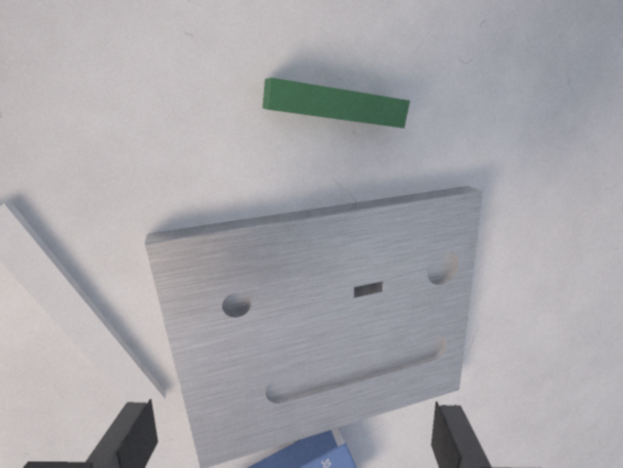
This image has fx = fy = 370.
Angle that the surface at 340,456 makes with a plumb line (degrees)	90 deg
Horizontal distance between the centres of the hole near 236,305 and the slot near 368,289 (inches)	2.8 in
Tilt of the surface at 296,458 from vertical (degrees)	0 deg
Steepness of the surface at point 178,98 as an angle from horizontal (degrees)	0 deg
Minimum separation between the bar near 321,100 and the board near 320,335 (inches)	1.5 in
